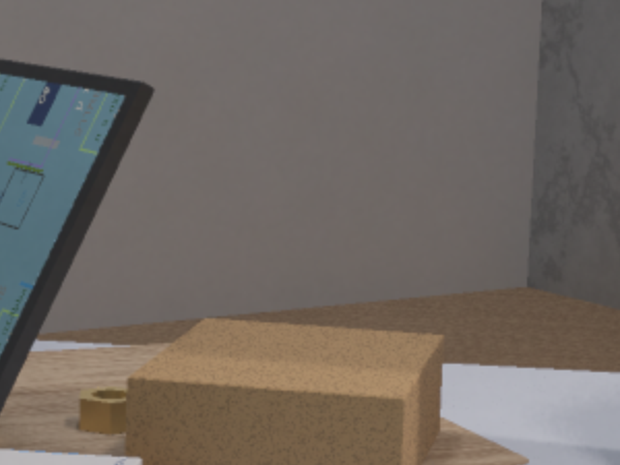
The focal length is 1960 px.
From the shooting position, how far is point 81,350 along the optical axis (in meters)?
1.209

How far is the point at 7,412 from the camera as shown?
104.9 centimetres

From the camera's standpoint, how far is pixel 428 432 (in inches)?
38.92

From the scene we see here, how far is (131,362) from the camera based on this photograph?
118.0 cm

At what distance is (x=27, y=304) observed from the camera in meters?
0.912

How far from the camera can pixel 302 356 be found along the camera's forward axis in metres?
0.965

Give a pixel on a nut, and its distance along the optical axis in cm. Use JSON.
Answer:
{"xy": [102, 410], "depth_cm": 100.9}
